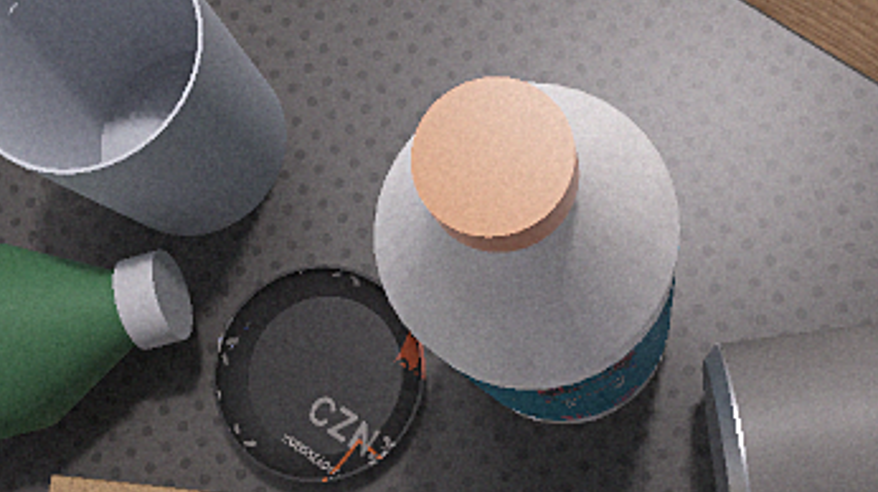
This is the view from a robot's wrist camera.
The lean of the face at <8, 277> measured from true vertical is 50 degrees.
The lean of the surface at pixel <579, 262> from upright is 31 degrees.
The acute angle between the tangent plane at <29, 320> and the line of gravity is 61 degrees.
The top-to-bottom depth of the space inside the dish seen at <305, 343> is 0.3 inches.
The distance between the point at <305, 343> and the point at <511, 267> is 7.0 inches.
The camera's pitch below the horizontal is 73 degrees.
